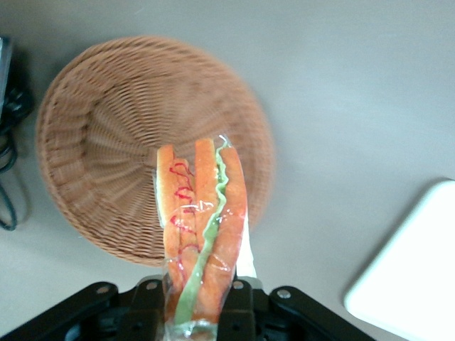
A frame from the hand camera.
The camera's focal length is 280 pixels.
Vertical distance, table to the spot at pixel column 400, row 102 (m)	0.000
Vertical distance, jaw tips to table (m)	0.240
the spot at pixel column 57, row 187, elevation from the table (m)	0.049
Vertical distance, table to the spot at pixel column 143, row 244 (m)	0.037
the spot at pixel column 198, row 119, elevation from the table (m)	0.016
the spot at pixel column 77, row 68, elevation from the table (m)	0.058
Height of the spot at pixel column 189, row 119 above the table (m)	0.016
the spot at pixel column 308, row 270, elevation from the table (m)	0.000
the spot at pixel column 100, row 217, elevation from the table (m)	0.029
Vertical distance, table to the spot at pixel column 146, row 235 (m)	0.026
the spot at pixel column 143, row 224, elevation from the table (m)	0.016
